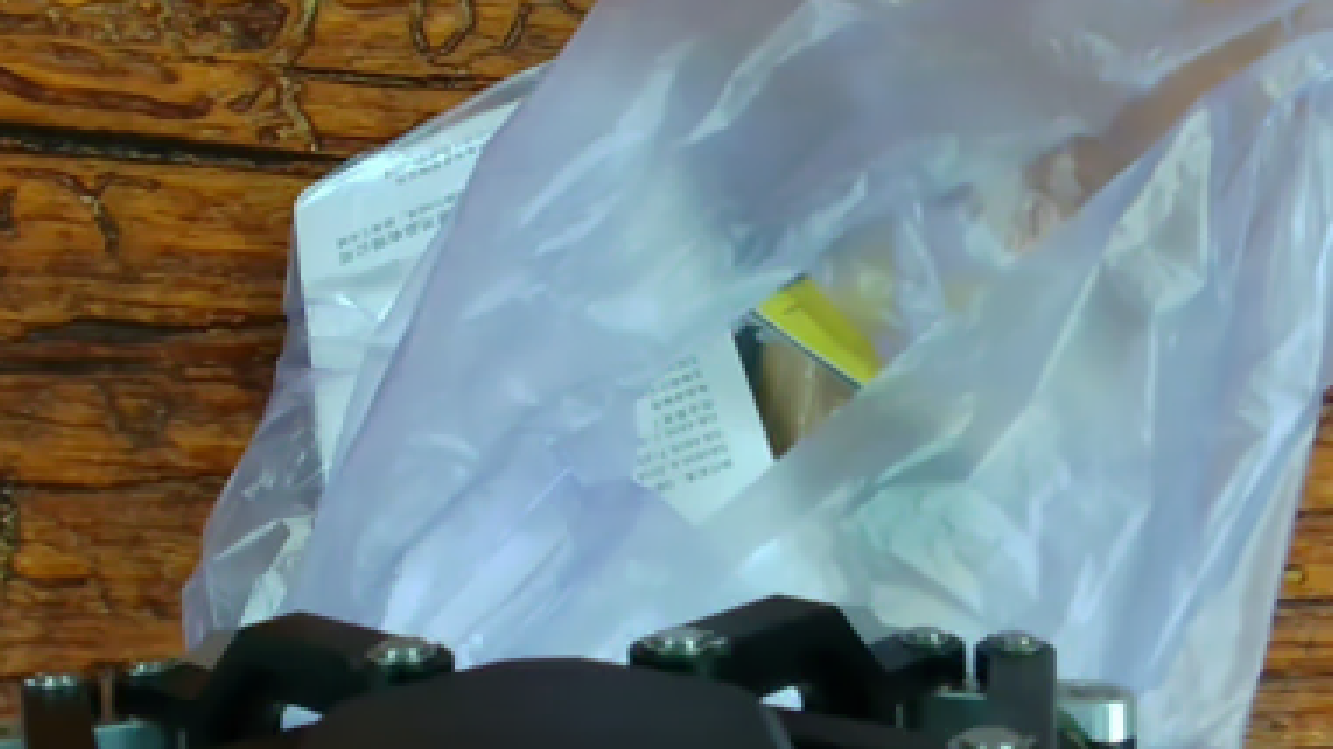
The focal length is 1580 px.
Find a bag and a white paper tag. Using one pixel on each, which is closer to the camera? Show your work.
Bag: pixel (1117, 337), depth ≈ 33.6 cm
White paper tag: pixel (379, 208), depth ≈ 41.4 cm
Comparison: 33.6 < 41.4
Closer to the camera: bag
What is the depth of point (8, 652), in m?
0.441
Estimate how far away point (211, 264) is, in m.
0.439
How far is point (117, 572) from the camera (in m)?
0.440
